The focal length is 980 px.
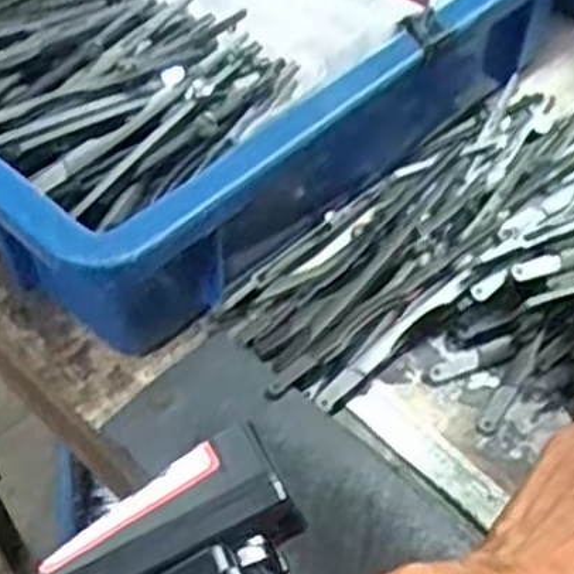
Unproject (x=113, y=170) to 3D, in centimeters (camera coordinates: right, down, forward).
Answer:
(-6.2, -4.1, 34.5)

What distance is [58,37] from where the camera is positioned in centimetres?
37.7

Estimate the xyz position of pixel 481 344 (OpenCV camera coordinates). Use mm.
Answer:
(70, 21, 361)

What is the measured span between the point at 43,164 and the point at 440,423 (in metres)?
0.169

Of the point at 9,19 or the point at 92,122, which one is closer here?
the point at 92,122

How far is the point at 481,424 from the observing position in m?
0.343

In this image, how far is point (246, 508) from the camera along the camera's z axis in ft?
0.800

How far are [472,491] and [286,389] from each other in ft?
0.231

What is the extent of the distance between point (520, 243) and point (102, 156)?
0.495 feet

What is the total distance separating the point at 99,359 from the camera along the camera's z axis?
36.2 centimetres

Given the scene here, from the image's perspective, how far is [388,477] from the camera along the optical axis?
1.049ft

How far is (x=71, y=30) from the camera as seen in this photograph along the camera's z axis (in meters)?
0.375

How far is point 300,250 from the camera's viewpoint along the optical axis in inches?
15.36

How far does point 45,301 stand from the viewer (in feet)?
1.227

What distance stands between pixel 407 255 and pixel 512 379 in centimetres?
5.7

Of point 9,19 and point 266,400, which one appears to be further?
point 9,19

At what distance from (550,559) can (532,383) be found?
11.0 centimetres

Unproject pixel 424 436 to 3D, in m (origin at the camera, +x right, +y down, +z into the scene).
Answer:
(0.047, 0.052, 0.340)

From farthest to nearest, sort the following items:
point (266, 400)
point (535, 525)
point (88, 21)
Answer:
point (88, 21), point (266, 400), point (535, 525)

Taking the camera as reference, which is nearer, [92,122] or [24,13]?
[92,122]

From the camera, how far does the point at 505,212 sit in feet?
1.206

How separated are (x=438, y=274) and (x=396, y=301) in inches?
0.70

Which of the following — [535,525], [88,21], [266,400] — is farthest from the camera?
[88,21]
